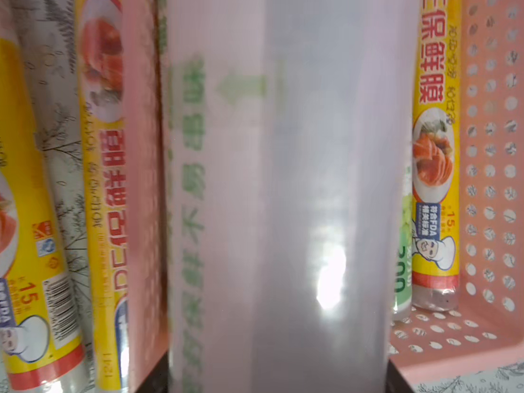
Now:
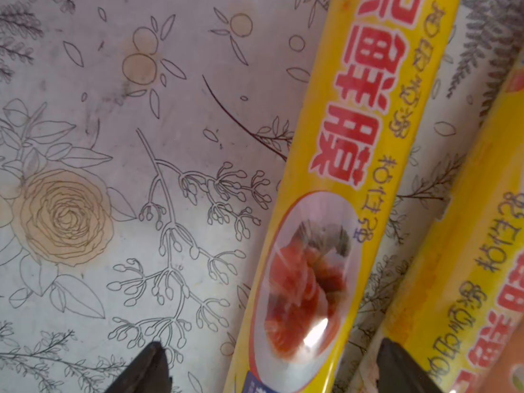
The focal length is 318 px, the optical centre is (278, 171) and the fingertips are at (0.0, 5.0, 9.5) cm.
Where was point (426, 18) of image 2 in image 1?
out of view
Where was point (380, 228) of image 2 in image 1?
[15, 157]
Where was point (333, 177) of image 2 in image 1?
out of view
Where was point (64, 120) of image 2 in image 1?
out of view
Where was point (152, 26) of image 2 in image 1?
out of view
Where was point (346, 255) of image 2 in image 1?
out of view
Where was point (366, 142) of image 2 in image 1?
out of view
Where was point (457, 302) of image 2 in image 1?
[89, 177]
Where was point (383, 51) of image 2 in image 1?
out of view
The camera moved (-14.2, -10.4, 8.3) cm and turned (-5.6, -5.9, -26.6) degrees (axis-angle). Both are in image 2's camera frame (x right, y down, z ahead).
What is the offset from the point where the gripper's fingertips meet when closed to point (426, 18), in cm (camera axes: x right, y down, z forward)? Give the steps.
In image 1: out of view, so can't triangulate
Estimated depth ≈ 8.8 cm
Right of the camera ≈ 4.1 cm
Down from the camera ≈ -4.0 cm
Offset = (right, down, depth) − fingertips = (4.1, -4.0, 8.8) − (0.0, 5.0, 9.5) = (4.1, -9.0, -0.7) cm
Would the fingertips close on that exact spot? no
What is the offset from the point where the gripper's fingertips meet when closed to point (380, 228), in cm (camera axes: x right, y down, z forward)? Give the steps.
In image 1: (15, 157)
Lens distortion: small
With the camera's turn undone = (15, 157) rotated by (5.6, 5.9, 26.6) degrees = (98, 25)
Parallax in x = 98 − 380 = -282 px
Pixels from centre = 98 − 278 = -180 px
Depth = (focal length × move right − pixels from centre × move ahead) / parallax = (318 × (-14.2) − (-180) × 8.3) / (-282) = (-4515.6 − (-1494)) / (-282) = -3021.6 / (-282) = 10.7 cm
Right of the camera = (x − centre x) × depth / focal length = (380 − 278) × 10.7 / 318 = 3.4 cm
Down from the camera = (y − centre y) × depth / focal length = (228 − 171) × 10.7 / 318 = 1.9 cm
Offset = (right, down, depth) − fingertips = (3.4, 1.9, 10.7) − (0.0, 5.0, 9.5) = (3.4, -3.1, 1.2) cm
Would the fingertips close on that exact spot? no
